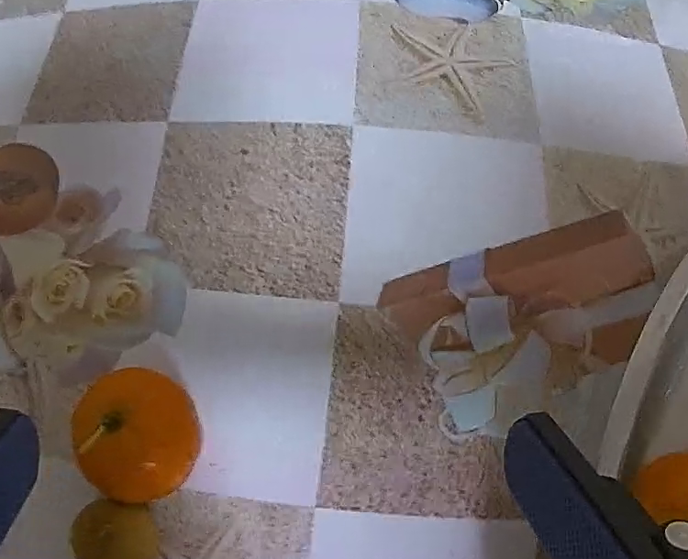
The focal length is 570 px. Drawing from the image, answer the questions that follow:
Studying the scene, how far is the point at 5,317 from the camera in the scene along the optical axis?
0.562 feet

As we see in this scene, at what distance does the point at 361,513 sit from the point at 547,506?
0.070 m

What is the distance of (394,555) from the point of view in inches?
5.87

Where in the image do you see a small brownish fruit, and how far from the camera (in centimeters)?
(114, 537), 13.1 centimeters

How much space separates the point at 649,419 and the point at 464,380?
0.060 m

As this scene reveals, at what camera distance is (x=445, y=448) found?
0.521 ft

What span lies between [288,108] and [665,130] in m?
0.148

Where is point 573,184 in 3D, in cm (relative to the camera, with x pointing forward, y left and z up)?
(18.3, -8.1, 3.2)

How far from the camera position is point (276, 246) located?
178mm

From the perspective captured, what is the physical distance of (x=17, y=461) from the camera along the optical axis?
3.51 inches

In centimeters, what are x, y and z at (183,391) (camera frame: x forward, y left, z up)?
(14.8, 4.4, -3.1)

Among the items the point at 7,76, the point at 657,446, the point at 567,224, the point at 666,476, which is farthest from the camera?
the point at 7,76

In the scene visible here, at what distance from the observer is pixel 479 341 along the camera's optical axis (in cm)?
16.8

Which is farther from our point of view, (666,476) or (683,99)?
(683,99)

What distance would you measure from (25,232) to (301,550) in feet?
0.476

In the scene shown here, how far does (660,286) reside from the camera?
0.565 feet

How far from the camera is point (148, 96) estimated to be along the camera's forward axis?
0.197m

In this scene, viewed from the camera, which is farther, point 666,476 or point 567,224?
point 567,224
